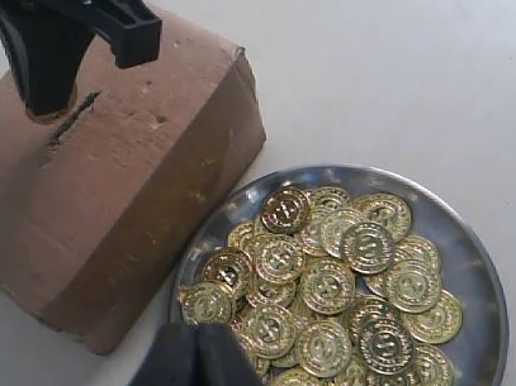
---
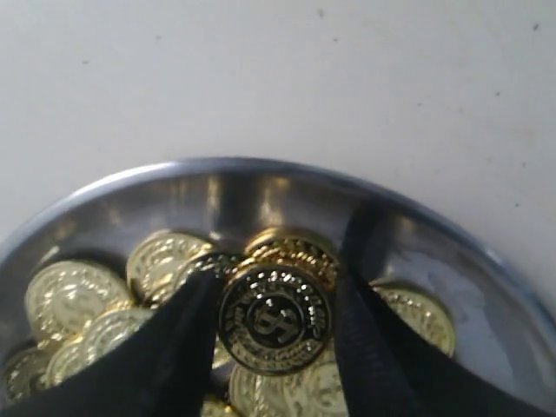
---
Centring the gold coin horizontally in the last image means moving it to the right.
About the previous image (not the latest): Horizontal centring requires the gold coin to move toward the left.
